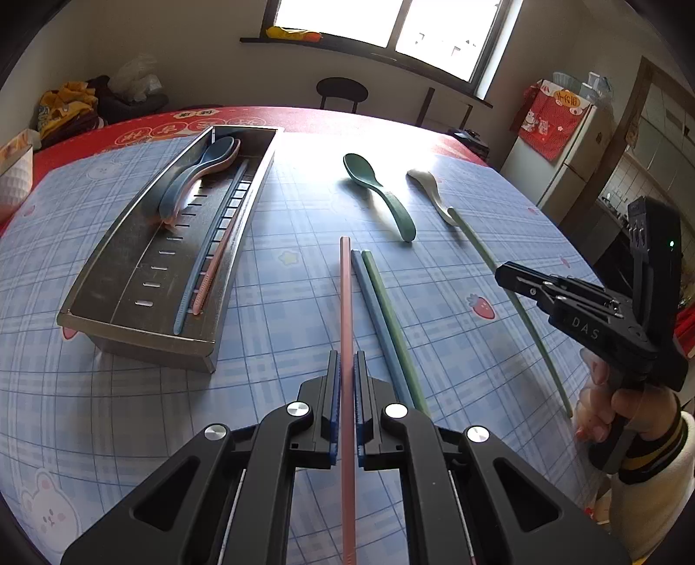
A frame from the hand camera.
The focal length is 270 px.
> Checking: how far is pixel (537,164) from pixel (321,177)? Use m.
~1.806 meters
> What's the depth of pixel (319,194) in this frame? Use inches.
~10.4 inches
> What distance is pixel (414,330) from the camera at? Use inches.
~7.0 inches
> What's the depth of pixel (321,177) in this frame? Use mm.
~290 millimeters
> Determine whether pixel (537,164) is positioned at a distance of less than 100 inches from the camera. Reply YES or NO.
YES
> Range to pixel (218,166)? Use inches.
~9.2 inches
